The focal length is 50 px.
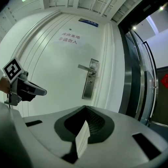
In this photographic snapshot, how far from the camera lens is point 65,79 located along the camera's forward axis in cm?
35.4

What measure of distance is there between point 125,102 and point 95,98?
30.7 centimetres

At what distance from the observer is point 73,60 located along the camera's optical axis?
369mm

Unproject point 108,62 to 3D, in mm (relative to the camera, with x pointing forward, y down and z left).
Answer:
(378, -181, -209)

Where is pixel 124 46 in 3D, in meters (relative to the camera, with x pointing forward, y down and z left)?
(0.449, -0.502, -0.549)

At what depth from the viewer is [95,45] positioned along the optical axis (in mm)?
414

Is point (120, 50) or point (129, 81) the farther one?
point (120, 50)

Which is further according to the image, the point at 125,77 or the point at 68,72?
the point at 125,77

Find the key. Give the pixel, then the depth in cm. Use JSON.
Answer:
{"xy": [90, 82], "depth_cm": 37.7}

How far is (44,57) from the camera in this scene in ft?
1.03

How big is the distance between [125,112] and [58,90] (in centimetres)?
59.2

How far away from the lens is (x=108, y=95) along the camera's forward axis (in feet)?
1.17

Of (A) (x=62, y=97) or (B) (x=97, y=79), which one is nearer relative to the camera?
(A) (x=62, y=97)

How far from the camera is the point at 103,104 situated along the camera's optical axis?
350 millimetres

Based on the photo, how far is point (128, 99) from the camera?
344 mm

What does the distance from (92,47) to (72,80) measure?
1.218 ft

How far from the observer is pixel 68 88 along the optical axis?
356 mm

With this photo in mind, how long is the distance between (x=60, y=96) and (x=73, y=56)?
327 millimetres
